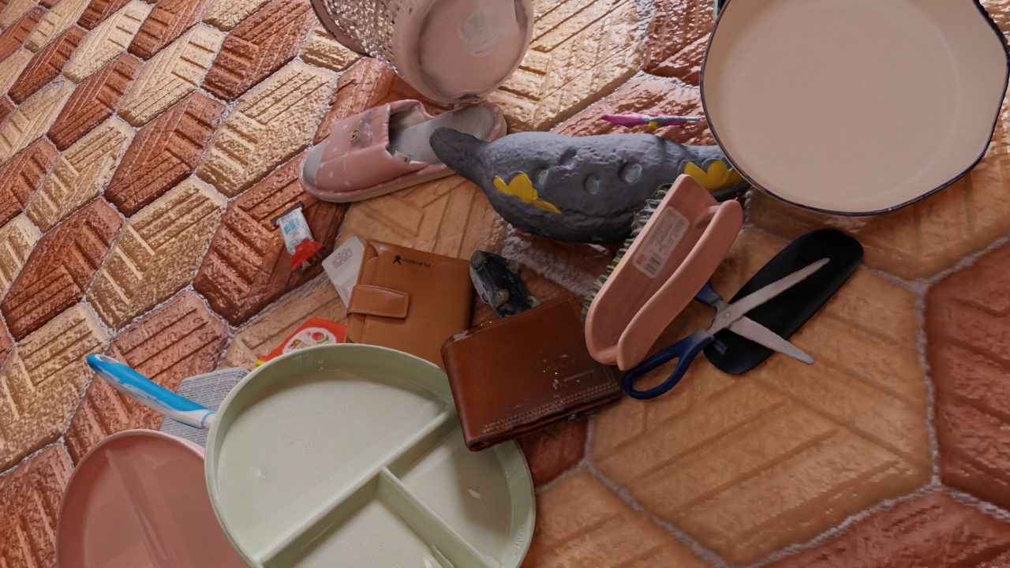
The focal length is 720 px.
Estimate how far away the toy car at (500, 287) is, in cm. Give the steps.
Edge pixels: (479, 250), (518, 313)
Real size ≈ 6.5 cm
Apparent size = √((518 − 479)² + (313 − 250)²) = 74 px
Distance = focal length × real size ÷ apparent size = 720 × 6.5 ÷ 74 = 63.2 cm
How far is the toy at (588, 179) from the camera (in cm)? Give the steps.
Edge pixels: (456, 173), (747, 183)
Real size ≈ 25.1 cm
Apparent size = √((747 − 456)² + (183 − 173)²) = 291 px
Distance = focal length × real size ÷ apparent size = 720 × 25.1 ÷ 291 = 62.1 cm
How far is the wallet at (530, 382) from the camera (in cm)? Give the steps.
Edge pixels: (460, 424), (613, 368)
Real size ≈ 12.6 cm
Apparent size = √((613 − 460)² + (424 − 368)²) = 163 px
Distance = focal length × real size ÷ apparent size = 720 × 12.6 ÷ 163 = 55.7 cm
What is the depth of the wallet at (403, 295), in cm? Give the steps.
Edge pixels: (353, 288), (470, 320)
Real size ≈ 10.7 cm
Apparent size = √((470 − 353)² + (320 − 288)²) = 121 px
Distance = focal length × real size ÷ apparent size = 720 × 10.7 ÷ 121 = 63.7 cm
